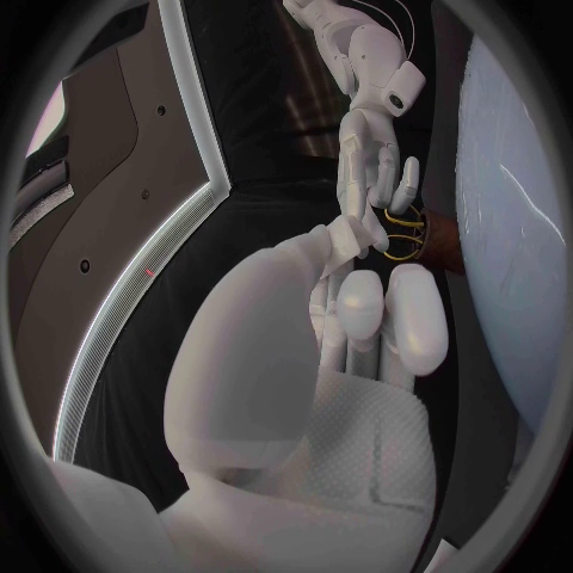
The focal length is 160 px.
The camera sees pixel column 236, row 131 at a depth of 1134 millimetres.
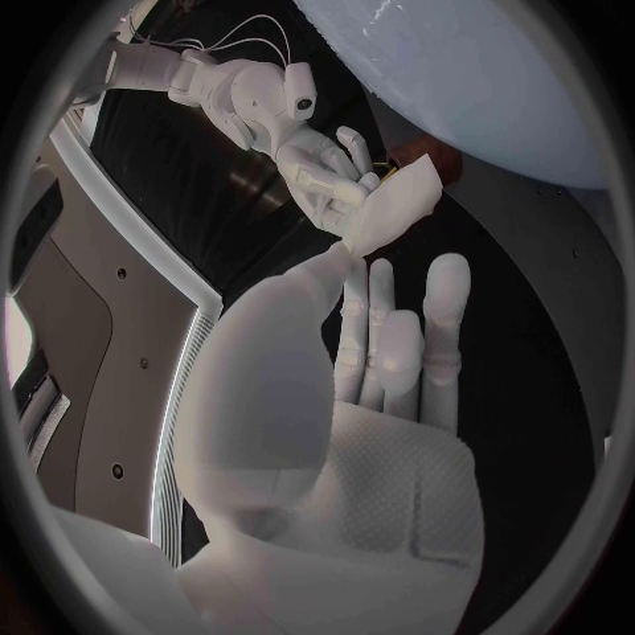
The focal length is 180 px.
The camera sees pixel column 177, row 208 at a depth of 987 millimetres.
